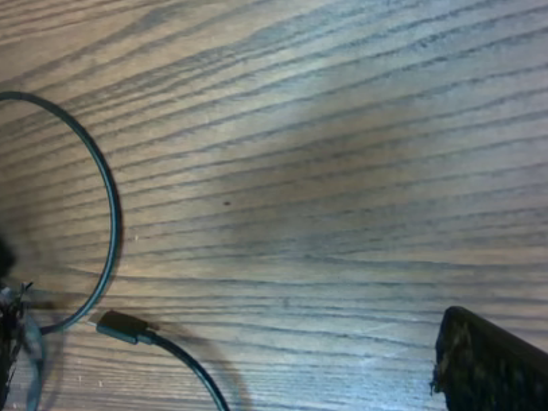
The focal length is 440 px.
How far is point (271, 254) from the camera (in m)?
0.199
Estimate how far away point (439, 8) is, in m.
0.167
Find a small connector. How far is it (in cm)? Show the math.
Position in the image: (123, 326)
Edges: (100, 319), (152, 337)
Size in the image = √((152 - 100)² + (337 - 319)²) = 55 px
True size ≈ 2.9 cm
Depth = focal length × true size / size in the image = 440 × 2.9 / 55 = 23.2 cm
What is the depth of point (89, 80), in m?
0.214
